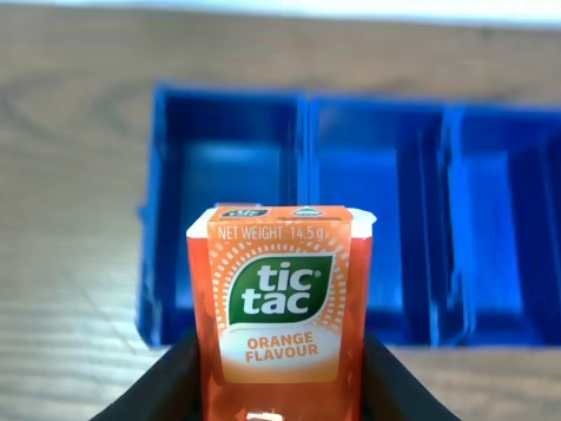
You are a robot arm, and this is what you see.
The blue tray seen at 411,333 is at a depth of 29 centimeters.
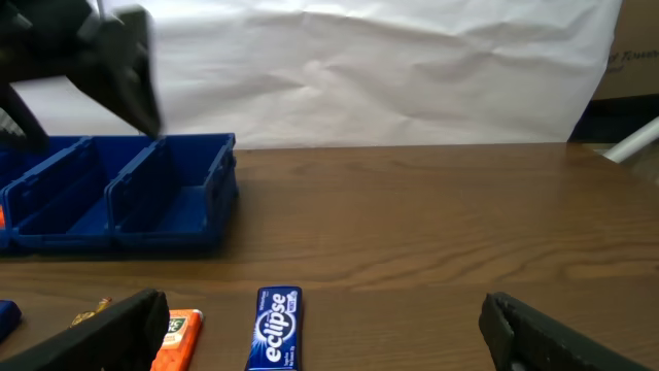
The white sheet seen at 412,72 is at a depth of 55 centimeters.
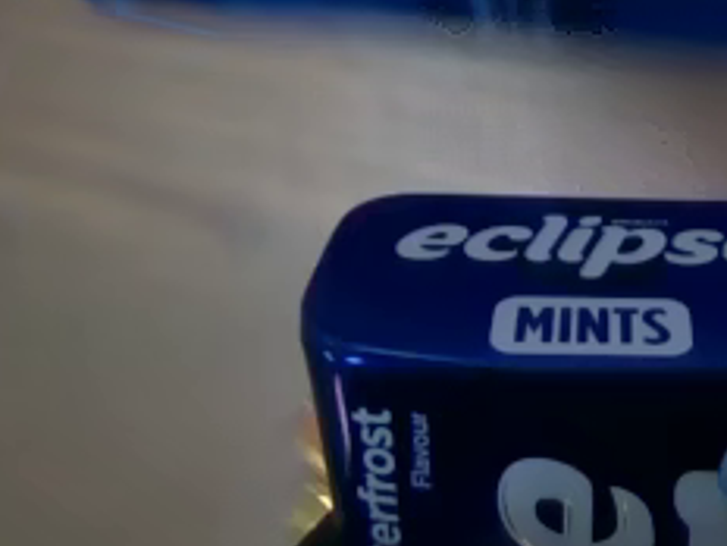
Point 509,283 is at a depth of 7 centimeters.
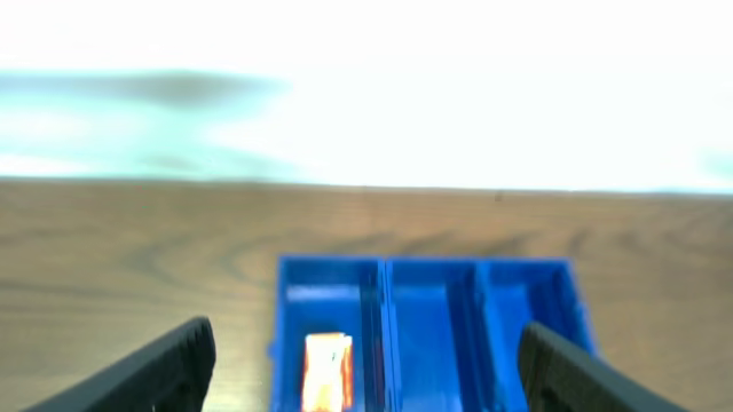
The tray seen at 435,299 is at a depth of 43 centimeters.
